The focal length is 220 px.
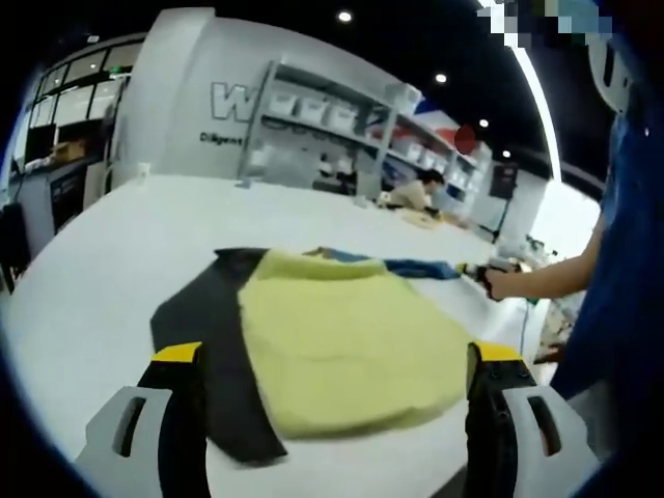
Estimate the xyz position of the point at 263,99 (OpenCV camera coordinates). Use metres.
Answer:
(-0.699, -1.415, 1.659)

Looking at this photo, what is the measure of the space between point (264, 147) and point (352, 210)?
155.2 cm

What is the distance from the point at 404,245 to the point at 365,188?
5.338 ft

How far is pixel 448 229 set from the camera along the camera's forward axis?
1362 mm

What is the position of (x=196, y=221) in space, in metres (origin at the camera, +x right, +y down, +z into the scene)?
(-0.339, -0.065, 0.454)

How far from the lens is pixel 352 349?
0.26 m

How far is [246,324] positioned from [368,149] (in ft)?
10.45

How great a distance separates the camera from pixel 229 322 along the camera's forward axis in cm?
23.7

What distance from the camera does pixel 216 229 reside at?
45.0cm

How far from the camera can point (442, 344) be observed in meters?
0.30

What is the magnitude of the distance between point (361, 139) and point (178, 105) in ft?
7.16

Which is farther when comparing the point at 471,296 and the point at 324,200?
the point at 324,200

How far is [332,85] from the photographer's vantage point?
2056mm

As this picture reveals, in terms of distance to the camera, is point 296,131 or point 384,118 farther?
point 384,118

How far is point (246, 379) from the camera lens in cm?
17.7

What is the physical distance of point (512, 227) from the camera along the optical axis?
4000mm

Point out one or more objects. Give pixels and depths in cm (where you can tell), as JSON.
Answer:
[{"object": "white table", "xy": [93, 270]}, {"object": "dark template", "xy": [208, 332], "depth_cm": 21.0}, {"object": "whole garment", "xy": [342, 337], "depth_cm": 27.1}]
